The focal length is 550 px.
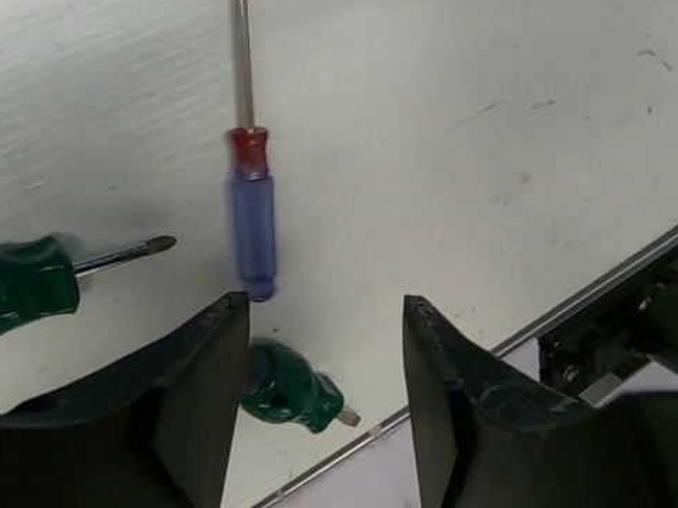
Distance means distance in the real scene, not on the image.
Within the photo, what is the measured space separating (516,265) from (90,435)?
0.298 m

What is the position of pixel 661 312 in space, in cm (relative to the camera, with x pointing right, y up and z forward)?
(22.7, -4.1, 38.2)

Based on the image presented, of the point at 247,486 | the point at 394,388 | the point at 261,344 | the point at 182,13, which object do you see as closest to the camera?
the point at 182,13

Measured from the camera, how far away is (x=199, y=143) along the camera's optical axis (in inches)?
8.24

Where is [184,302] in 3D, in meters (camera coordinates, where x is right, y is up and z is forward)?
(-0.066, -0.021, 0.234)

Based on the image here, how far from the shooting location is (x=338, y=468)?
324 mm

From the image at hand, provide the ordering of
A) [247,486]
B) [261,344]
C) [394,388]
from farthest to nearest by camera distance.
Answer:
[394,388] > [247,486] > [261,344]

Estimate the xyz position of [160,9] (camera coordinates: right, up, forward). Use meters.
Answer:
(-0.061, 0.083, 0.184)

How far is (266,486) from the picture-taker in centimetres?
30.4

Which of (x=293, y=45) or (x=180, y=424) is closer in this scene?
(x=180, y=424)

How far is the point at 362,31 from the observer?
221 millimetres

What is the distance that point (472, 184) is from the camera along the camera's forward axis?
28.3 cm

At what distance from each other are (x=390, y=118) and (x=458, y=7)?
0.185 feet

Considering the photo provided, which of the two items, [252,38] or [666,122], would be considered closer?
[252,38]

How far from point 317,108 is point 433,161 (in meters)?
0.069

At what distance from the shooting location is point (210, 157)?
214mm

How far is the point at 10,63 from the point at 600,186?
310mm

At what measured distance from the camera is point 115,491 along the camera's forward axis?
2.66 inches

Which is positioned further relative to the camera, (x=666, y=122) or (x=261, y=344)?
(x=666, y=122)

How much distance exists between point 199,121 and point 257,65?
0.030 metres

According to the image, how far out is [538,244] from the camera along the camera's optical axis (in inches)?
12.92

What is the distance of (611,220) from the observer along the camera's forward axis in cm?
35.4
